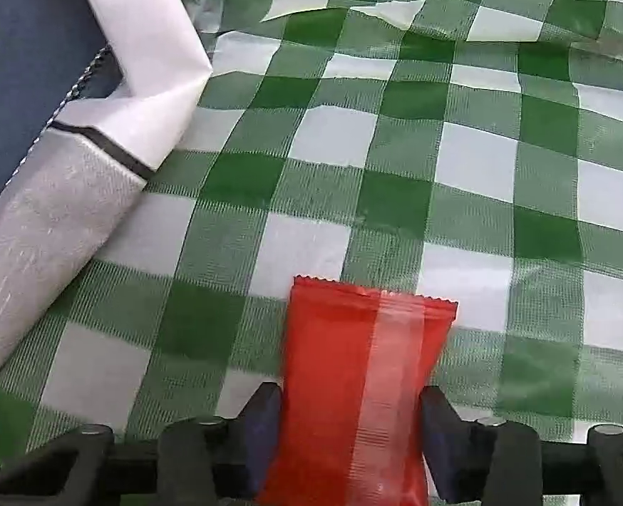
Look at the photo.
**Question:** What is the depth separation between the spot located at column 135, row 8 and the point at column 524, row 135, the farther of the two?
**Answer:** Roughly 5.1 cm farther from the camera.

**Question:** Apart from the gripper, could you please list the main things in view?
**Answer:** Red packet, green-and-white checked cloth, white item with a black stripe, dark blue area

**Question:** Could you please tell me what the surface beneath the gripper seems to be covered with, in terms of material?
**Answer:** Woven fabric

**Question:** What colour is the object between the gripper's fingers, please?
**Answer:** Red

**Question:** Work out whether the point at column 572, row 264 or the red snack packet located at column 356, row 365 is the more distant one.
**Answer:** It would be the point at column 572, row 264.

